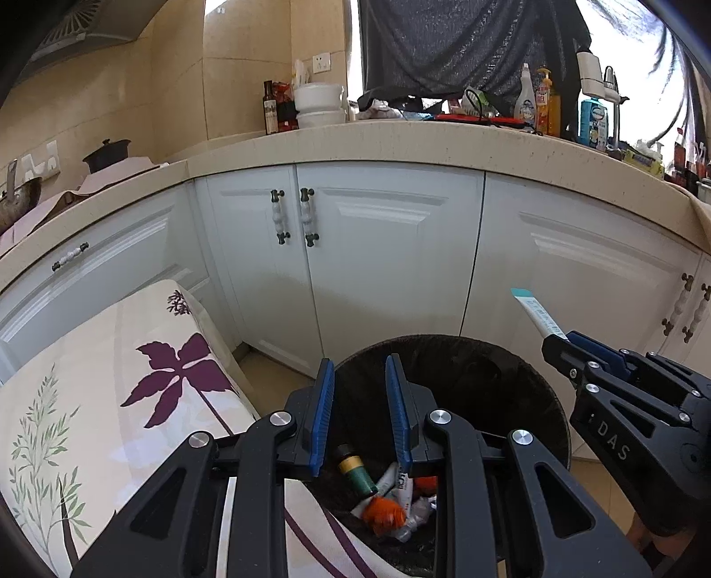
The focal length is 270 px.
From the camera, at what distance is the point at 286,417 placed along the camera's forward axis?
0.077 meters

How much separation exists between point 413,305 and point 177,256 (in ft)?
2.154

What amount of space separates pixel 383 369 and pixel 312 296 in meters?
0.347

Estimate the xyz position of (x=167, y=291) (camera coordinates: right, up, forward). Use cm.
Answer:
(-26.8, 1.0, 31.4)

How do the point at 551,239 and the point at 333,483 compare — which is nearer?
the point at 333,483

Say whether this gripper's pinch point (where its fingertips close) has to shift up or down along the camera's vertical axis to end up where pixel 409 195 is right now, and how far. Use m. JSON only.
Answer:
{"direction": "up", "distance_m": 0.194}

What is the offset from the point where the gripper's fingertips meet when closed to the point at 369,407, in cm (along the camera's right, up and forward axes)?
(1.2, -9.7, 18.2)

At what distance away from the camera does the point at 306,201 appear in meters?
0.470

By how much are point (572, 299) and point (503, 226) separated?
16.7 centimetres

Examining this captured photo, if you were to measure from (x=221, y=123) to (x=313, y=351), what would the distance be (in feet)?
2.624

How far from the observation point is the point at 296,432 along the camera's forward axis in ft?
0.248

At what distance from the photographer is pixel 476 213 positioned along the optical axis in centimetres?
36.1

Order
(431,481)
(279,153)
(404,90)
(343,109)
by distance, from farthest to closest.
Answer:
(343,109) → (404,90) → (279,153) → (431,481)

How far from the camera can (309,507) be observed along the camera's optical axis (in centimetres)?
11.3

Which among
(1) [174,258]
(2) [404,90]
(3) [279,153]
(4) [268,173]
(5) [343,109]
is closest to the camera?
(3) [279,153]

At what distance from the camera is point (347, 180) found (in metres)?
0.429

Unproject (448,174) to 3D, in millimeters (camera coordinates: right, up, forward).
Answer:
(128, 178, 349)

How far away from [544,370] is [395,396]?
1.582ft

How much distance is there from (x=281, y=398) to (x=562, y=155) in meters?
0.932

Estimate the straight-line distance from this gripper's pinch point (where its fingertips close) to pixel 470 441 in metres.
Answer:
0.073

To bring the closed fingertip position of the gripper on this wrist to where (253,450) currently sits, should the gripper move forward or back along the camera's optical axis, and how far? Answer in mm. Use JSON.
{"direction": "back", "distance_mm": 68}

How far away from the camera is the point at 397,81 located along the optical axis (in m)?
0.749

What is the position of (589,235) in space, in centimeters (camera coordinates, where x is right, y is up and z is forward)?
(32.6, 9.0, 27.8)

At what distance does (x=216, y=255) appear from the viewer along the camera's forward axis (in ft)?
2.455

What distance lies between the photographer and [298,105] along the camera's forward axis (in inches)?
29.55

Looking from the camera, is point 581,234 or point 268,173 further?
point 268,173

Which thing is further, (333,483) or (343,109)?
(343,109)
